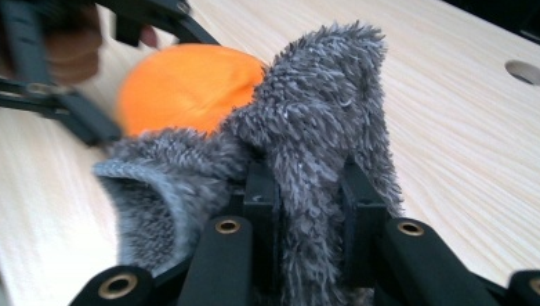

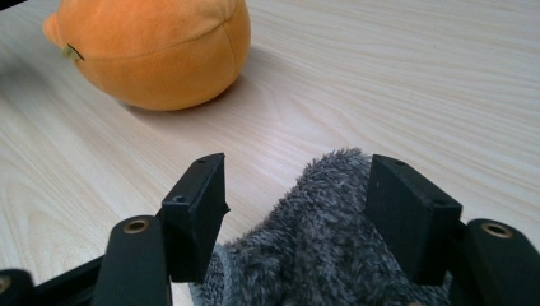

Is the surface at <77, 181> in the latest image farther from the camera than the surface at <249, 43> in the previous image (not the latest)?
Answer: no
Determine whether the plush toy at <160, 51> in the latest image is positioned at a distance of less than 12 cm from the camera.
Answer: no
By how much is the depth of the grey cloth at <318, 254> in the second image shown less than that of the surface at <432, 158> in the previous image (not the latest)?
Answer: 15.4 cm
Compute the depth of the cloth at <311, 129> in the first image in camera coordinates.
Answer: 8.6 cm
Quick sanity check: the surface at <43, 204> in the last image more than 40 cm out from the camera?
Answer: no
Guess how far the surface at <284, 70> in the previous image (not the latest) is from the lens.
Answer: 9.2 cm
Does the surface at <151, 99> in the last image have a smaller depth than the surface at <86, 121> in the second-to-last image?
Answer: no
